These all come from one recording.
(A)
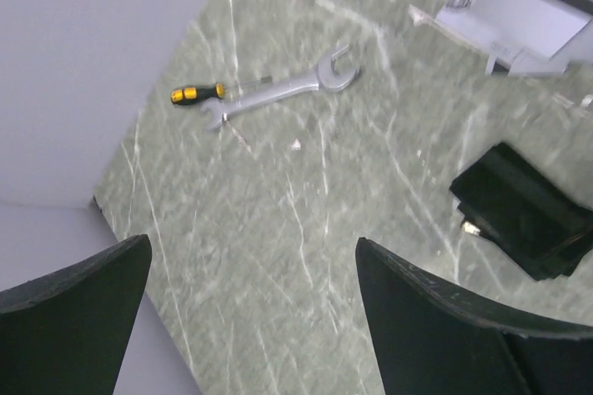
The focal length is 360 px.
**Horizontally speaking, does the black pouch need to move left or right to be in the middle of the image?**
Left

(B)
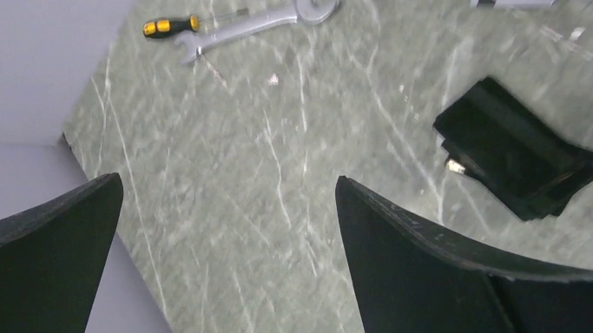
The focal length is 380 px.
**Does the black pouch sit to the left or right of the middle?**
Right

